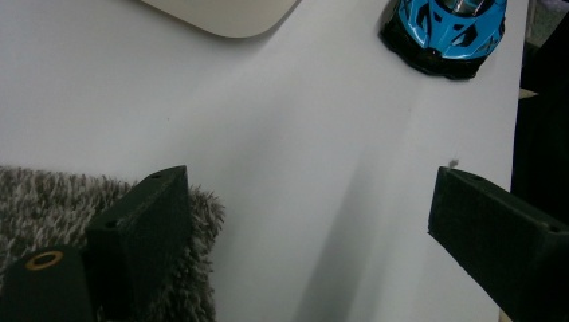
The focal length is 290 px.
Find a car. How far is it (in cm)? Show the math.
Position in the image: (443, 34)
Edge pixels: (383, 39), (499, 39)
Apparent size = 499 - 383 = 116 px
Actual size ≈ 6.8 cm
Distance from the camera = focal length × actual size / apparent size = 290 × 6.8 / 116 = 17.0 cm
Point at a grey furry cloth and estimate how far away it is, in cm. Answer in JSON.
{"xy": [53, 201], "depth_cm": 10.6}
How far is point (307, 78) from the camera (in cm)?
17.1
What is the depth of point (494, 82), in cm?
19.3
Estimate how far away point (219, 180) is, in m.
0.140
